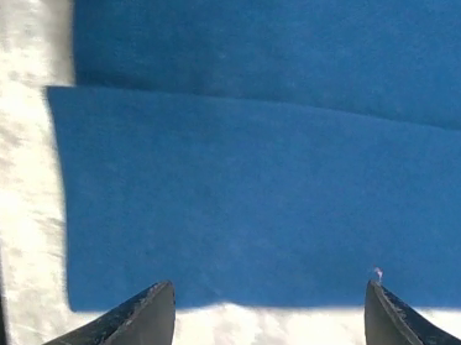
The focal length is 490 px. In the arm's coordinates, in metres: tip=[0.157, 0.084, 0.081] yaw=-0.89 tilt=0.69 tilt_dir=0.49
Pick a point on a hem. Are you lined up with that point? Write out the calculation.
Hem: pixel (299, 299)
Spot straight below the gripper: (248, 243)
Offset right in the image: about 0.024 m
Offset up in the image: about -0.028 m
Image right, in the arm's axes = (cos(yaw), sin(yaw)) = (cos(-0.89), sin(-0.89)) = (0.629, -0.777)
Image up, in the arm's axes = (-sin(yaw), cos(yaw)) = (0.777, 0.629)
Move = offset right * image right + offset up * image up = 0.024 * (0.629, -0.777) + (-0.028) * (0.777, 0.629) = (-0.007, -0.036) m
Target = tip + move = (0.157, 0.084) + (-0.007, -0.036) = (0.150, 0.048) m
Length of the move = sqrt((-0.007)^2 + (-0.036)^2) = 0.037 m
Lined up (within 0.02 m)? 0.037 >= 0.02, so no
